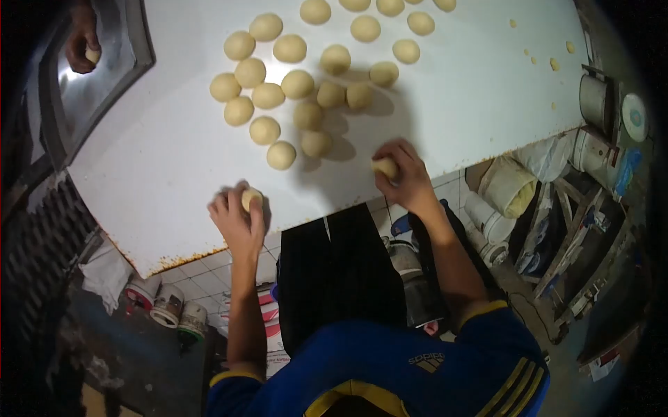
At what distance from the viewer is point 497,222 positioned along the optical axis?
1.19 m

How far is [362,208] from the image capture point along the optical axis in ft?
2.61

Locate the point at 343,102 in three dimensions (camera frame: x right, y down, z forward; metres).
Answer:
(0.016, -0.173, 0.315)

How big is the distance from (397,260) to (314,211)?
1.17 metres

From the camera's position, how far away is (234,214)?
347 millimetres

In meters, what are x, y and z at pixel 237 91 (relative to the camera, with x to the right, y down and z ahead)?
(-0.151, -0.189, 0.278)

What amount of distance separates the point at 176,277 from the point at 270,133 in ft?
6.14

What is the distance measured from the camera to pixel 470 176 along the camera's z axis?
129.4 cm

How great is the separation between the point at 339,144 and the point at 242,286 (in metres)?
0.32

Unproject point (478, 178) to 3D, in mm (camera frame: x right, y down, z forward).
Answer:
(958, -220, 1186)

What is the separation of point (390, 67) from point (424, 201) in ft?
0.77

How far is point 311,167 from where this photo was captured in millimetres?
389

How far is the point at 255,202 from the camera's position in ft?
1.22

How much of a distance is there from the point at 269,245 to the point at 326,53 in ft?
4.48

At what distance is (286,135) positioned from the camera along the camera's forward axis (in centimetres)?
35.7

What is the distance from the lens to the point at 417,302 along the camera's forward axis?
3.951ft

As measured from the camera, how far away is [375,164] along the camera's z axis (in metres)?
0.39
